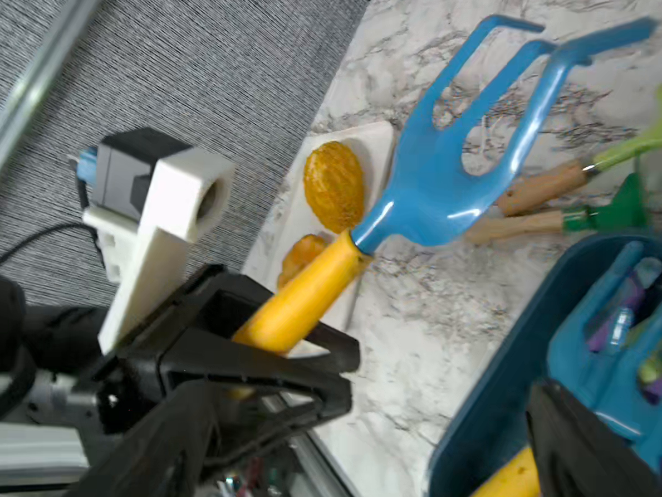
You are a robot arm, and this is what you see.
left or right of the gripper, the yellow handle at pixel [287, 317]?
left

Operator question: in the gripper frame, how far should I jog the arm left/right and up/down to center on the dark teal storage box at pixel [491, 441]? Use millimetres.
92 to the right, then 195 down

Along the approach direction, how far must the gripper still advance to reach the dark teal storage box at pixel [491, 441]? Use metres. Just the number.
0.113

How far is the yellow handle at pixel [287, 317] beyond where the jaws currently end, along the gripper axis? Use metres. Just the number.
0.068

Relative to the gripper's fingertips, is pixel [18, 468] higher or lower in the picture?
lower

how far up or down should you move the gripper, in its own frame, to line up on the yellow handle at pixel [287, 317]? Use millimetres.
38 down

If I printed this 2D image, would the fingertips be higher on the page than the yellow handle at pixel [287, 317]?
no

